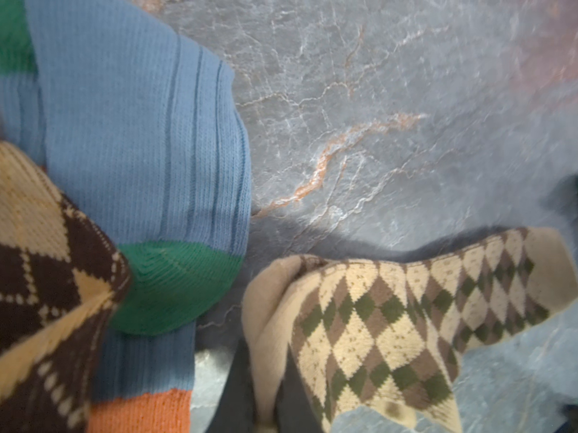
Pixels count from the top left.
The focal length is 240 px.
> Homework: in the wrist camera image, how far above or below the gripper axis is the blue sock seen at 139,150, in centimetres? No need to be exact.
up: 7
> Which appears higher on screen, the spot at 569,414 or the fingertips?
the fingertips
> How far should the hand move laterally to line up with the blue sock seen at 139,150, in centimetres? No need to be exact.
left: 4
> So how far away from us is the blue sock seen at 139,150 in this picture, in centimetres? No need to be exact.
9
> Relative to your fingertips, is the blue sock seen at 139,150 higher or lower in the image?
higher
